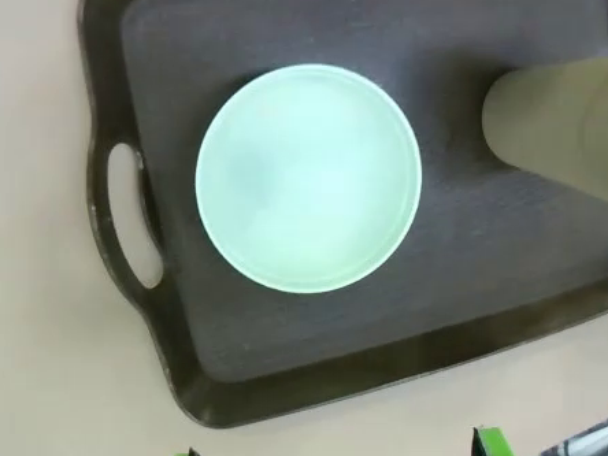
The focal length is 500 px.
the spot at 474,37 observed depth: 30.2 centimetres
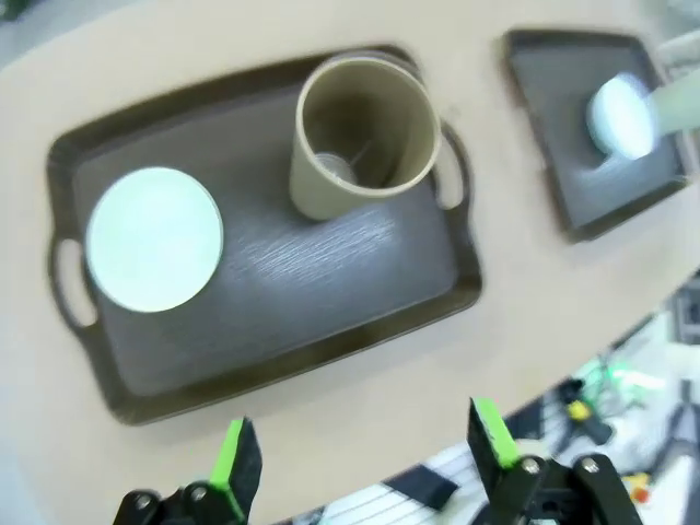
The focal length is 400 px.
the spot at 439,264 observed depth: 41.4 centimetres
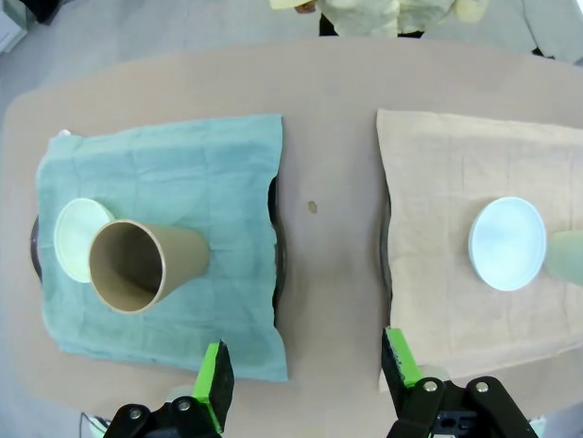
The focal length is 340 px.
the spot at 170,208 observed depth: 42.1 centimetres
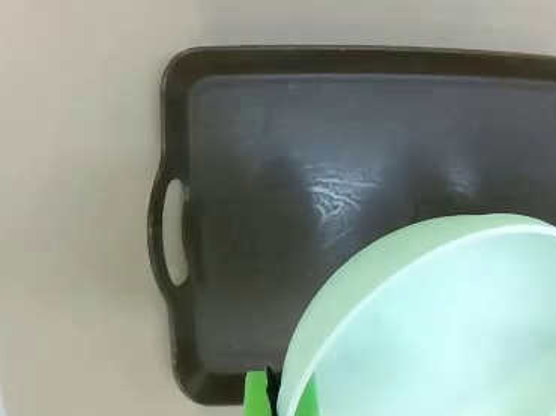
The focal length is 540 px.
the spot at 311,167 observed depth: 44.1 centimetres
